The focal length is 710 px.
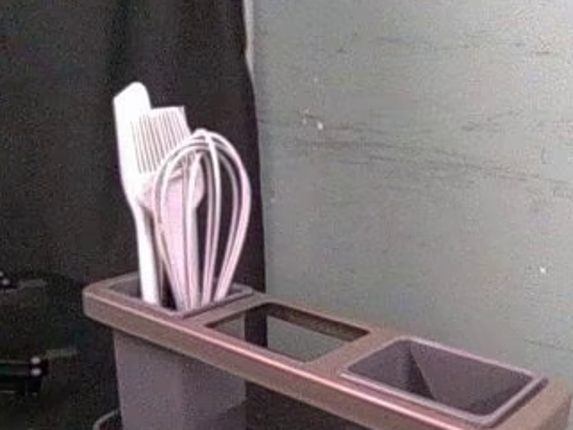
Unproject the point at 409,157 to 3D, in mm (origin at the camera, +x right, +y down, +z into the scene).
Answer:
(150, -68, 865)

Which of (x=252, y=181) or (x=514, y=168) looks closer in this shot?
(x=514, y=168)

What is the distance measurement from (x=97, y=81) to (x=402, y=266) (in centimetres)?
45.2

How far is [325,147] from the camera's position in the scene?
0.945 metres

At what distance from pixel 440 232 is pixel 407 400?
63.8 cm

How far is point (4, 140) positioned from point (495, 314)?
62.6 centimetres

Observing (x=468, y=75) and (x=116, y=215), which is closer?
(x=468, y=75)

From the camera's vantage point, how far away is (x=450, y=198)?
0.837 m

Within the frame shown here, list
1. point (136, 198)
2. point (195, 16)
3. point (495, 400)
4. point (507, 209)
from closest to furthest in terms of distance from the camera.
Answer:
point (495, 400)
point (136, 198)
point (507, 209)
point (195, 16)

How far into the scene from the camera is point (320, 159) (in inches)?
37.52

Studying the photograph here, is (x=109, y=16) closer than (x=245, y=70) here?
Yes

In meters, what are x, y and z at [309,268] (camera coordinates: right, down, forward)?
(0.033, 0.077, 1.000)

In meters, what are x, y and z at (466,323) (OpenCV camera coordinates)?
(0.221, 0.134, 0.852)

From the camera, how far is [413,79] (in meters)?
0.844

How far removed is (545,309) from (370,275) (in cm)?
23.5

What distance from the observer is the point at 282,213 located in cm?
101.3

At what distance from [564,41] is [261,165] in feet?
1.467

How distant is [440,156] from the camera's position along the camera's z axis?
0.839m

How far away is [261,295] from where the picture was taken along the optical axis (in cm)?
34.8

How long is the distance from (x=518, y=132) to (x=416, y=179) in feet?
0.455

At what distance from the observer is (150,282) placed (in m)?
0.361

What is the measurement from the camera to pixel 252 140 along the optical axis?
1.001 metres

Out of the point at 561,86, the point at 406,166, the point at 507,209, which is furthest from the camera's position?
the point at 406,166
